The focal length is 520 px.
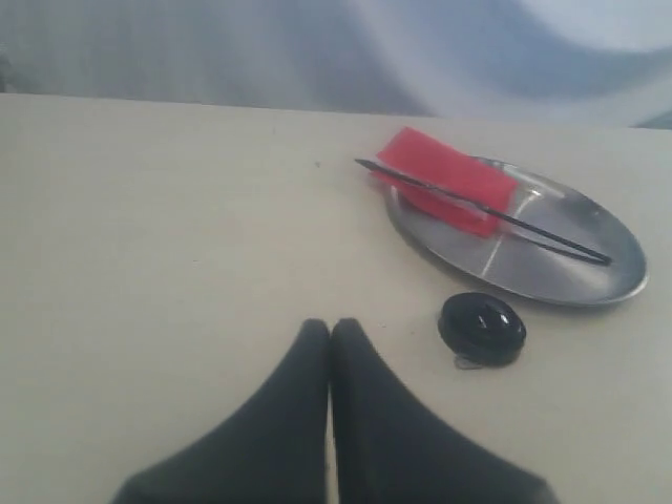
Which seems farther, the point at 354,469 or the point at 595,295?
the point at 595,295

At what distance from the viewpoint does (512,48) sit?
128.3 cm

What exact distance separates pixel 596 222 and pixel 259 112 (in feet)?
1.43

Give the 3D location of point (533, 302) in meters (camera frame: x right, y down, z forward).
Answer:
(0.174, 0.065, 0.453)

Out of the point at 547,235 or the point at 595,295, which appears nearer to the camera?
the point at 595,295

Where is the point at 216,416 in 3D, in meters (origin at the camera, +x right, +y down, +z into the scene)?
(-0.068, 0.109, 0.302)

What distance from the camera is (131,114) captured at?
617mm

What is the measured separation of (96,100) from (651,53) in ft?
4.88

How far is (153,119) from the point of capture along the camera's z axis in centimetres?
62.0

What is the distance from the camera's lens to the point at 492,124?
0.84 meters

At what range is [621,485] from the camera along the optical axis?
0.31 m

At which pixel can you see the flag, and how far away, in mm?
(450, 186), 562 mm

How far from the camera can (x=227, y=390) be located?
319mm

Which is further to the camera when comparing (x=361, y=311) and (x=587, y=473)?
(x=361, y=311)

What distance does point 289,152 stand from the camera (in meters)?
0.61

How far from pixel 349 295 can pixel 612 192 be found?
1.508ft

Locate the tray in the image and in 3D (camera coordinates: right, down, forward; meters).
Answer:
[588,289], at (0.233, 0.055, 0.478)

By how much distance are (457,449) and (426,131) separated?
724mm

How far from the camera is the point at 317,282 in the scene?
0.42m
